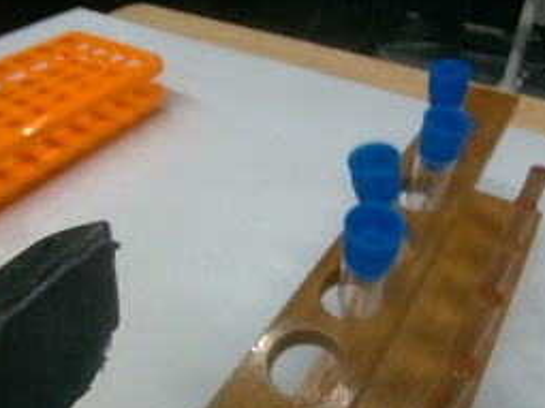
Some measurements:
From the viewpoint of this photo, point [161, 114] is 16 inches away.
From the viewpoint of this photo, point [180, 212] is 12 inches away.
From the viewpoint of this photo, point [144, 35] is 22 inches away.
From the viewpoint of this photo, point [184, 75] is 19 inches away.
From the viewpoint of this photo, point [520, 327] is 9 inches away.
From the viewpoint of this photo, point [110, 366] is 9 inches away.
